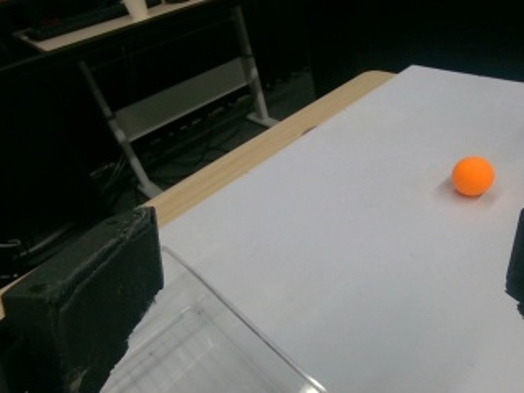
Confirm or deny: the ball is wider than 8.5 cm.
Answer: no
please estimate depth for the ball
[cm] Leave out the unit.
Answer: 35.2
